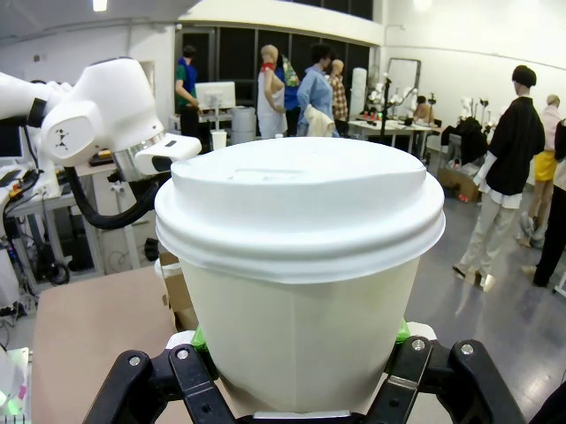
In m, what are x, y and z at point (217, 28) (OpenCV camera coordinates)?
(-1.299, -3.823, 5.551)

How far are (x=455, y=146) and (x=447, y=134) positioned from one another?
25.0 cm

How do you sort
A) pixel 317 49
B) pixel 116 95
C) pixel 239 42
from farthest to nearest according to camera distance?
pixel 239 42, pixel 317 49, pixel 116 95

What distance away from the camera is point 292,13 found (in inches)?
231.80

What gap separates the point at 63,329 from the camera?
0.600 m

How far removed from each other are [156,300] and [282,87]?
267.4 cm

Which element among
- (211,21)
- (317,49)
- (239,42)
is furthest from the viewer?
(239,42)

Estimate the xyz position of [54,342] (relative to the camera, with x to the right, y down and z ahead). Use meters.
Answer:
(-0.515, 0.275, 0.558)

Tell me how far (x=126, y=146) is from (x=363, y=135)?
12.108ft

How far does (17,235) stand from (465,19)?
24.206 ft

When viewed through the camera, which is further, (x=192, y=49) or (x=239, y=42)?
(x=239, y=42)

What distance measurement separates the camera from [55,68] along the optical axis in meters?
4.243

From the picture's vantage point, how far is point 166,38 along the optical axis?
16.915 ft

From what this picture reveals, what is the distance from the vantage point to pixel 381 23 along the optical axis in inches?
269.51

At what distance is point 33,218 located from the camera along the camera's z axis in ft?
6.794

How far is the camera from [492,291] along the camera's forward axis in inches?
88.39

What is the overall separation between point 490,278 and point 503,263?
1.694ft

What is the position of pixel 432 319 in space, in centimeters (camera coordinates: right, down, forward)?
(104.1, 69.0, 200.7)

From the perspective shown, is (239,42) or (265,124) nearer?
(265,124)

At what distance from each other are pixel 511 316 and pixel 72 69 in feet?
22.814

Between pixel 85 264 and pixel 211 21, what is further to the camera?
pixel 211 21

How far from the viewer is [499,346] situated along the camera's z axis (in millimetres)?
1686

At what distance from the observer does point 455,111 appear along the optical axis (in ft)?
18.319
